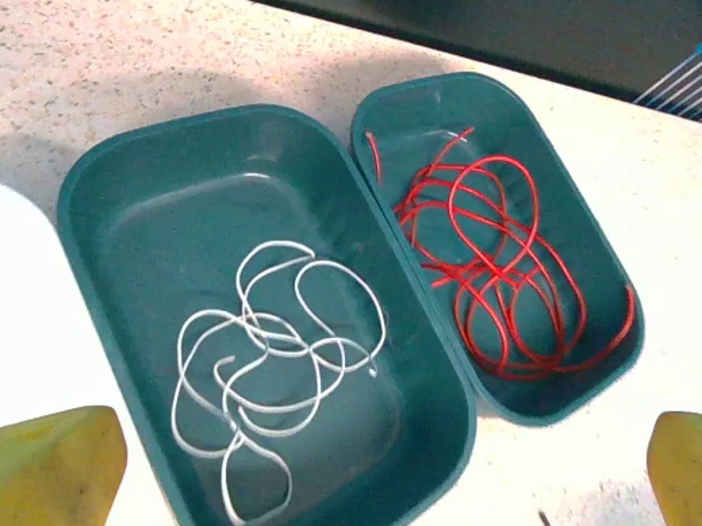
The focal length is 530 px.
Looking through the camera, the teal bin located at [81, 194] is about 10.7 inches away.
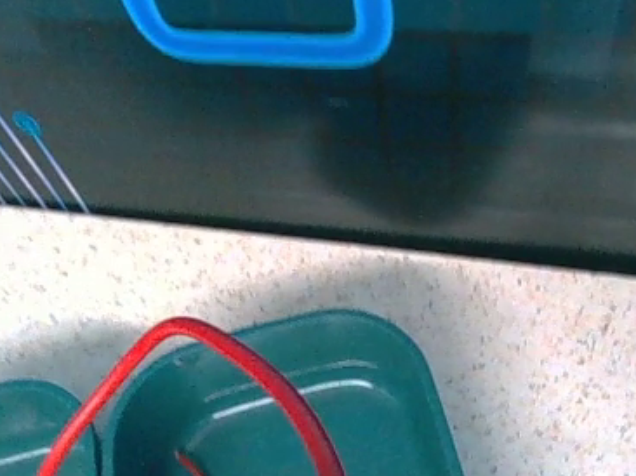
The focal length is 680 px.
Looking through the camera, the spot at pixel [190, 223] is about 19.5 inches away.
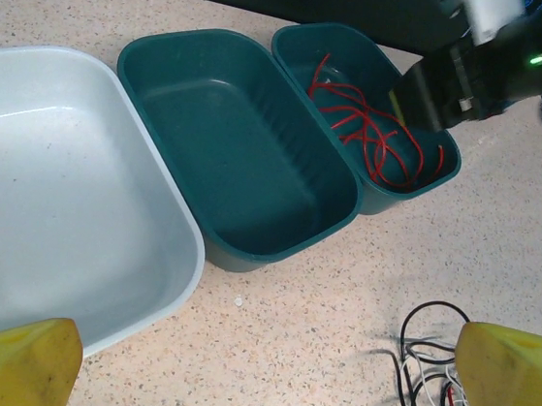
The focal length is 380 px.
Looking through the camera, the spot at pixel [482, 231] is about 19.1 inches away.
